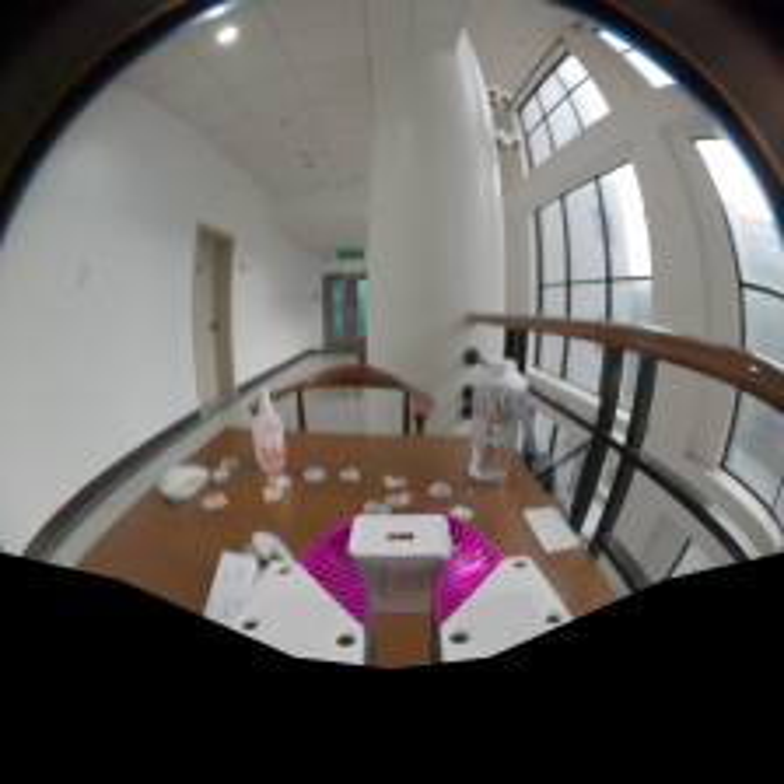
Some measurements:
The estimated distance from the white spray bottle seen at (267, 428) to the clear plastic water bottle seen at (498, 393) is 38.6 centimetres.
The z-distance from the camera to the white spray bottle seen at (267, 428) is 50.0 centimetres.
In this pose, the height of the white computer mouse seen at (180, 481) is 3.5 centimetres.
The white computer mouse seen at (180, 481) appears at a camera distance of 39.9 centimetres.
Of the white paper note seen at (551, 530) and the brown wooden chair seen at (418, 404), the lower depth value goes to the white paper note.
